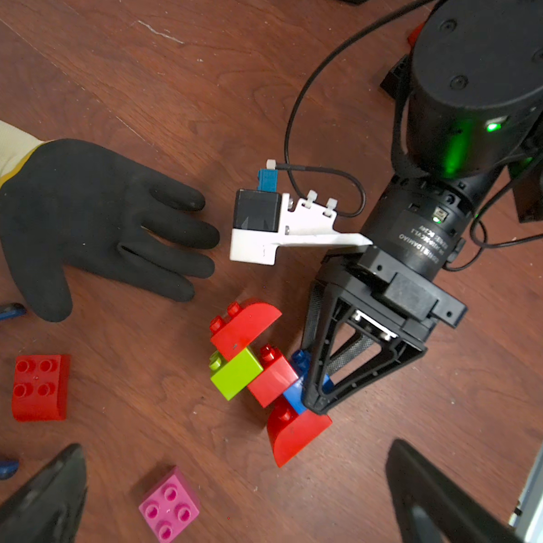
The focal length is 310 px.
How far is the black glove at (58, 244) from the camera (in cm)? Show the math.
Real size ≈ 14.7 cm
Opposite edges: (30, 309), (102, 147)
Size in the image = √((102 - 30)² + (309 - 147)²) = 177 px
Depth = focal length × real size / size in the image = 310 × 14.7 / 177 = 25.7 cm
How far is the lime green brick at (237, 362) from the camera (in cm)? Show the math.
Real size ≈ 3.4 cm
Opposite edges: (213, 383), (252, 351)
Size in the image = √((252 - 213)² + (383 - 351)²) = 50 px
Depth = focal length × real size / size in the image = 310 × 3.4 / 50 = 21.1 cm
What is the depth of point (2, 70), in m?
0.303
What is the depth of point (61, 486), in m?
0.080
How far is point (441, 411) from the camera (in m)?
0.276
